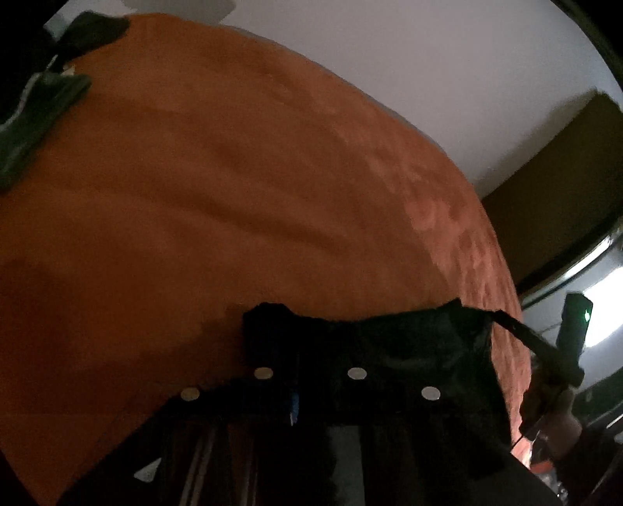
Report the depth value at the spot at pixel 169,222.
Seen from the camera, the spot at pixel 169,222 lies at a depth of 14.5 centimeters.
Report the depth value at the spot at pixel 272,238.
Seen from the camera, the spot at pixel 272,238 lies at a depth of 19.2 centimeters.
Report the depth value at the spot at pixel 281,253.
Seen from the camera, the spot at pixel 281,253 lies at a depth of 19.0 centimeters.
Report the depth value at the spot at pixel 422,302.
Seen from the camera, the spot at pixel 422,302 lies at a depth of 26.2 centimeters.
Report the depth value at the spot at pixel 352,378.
Seen from the camera, the spot at pixel 352,378 lies at a depth of 7.5 centimeters.
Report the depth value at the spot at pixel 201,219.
Seen from the camera, the spot at pixel 201,219 lies at a depth of 16.2 centimeters.
